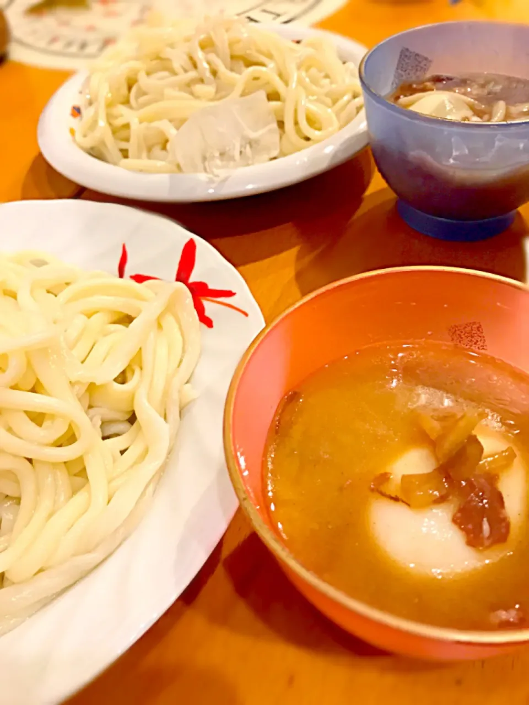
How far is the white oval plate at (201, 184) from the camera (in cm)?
36.0
